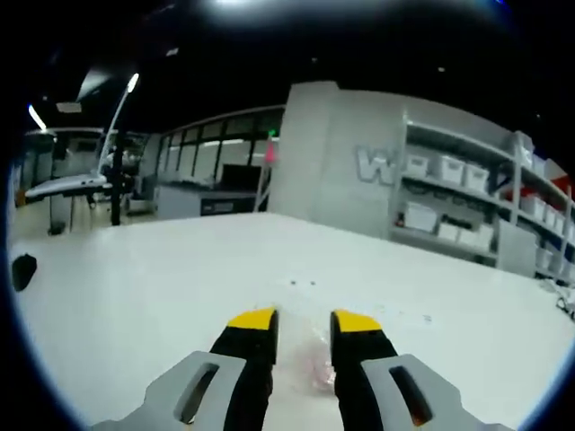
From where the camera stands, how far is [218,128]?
3937 mm

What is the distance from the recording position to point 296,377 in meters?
0.127

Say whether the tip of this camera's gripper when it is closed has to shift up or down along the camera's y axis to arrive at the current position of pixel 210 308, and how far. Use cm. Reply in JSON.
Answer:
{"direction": "down", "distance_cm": 4.7}

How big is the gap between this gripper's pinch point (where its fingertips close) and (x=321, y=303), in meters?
0.144

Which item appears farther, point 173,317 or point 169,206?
point 169,206

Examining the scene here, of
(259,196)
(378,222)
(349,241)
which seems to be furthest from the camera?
(259,196)

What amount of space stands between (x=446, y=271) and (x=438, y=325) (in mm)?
360

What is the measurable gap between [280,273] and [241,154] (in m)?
3.916

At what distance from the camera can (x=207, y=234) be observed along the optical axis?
463mm

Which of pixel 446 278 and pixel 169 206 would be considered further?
pixel 169 206

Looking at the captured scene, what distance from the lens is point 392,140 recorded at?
2.153 m

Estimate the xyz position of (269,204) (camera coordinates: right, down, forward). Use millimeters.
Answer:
(-398, -279, 2712)

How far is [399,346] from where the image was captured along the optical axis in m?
0.171

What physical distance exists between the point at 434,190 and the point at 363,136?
1.187 m

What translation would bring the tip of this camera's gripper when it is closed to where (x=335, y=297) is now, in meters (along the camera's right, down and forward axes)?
(0.048, 0.060, 0.152)

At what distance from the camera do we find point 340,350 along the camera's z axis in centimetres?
6.9

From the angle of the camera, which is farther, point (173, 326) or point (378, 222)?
point (378, 222)

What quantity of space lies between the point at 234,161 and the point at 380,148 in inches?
115.64

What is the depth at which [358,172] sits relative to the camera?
2.374 meters

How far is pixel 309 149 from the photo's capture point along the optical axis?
2.439m

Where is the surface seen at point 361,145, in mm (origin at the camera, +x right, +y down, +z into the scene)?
(854, -1045, 2320)

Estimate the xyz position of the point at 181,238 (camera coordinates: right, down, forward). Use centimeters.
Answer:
(-27.7, 3.5, 39.6)

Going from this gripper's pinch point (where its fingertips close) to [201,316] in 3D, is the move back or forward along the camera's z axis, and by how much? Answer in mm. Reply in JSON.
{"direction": "forward", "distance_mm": 52}

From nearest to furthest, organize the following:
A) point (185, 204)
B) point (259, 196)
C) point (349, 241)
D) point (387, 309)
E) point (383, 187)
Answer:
point (387, 309), point (349, 241), point (185, 204), point (383, 187), point (259, 196)

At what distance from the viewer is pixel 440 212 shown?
195.6 centimetres

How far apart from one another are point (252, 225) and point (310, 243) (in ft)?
0.723

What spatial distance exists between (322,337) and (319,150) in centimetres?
248.5
